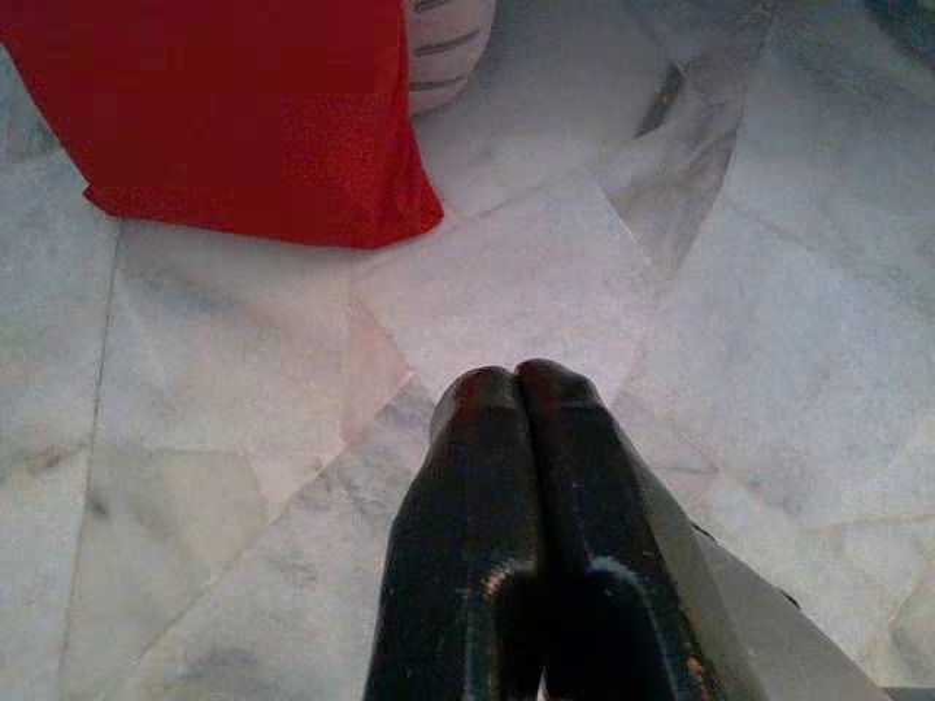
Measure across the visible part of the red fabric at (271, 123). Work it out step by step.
Actual size ≈ 32.7 cm
Endpoints: (50, 123), (409, 123)
Size in the image = 409 - 50 = 359 px
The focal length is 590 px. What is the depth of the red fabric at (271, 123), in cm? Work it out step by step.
Distance from the camera = focal length * actual size / size in the image = 590 * 32.7 / 359 = 53.7 cm
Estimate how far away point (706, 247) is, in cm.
68.3
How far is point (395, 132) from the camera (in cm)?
55.9
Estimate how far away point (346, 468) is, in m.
0.647
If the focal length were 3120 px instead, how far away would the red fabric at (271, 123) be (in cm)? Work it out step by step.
Distance from the camera = focal length * actual size / size in the image = 3120 * 32.7 / 359 = 284.2 cm
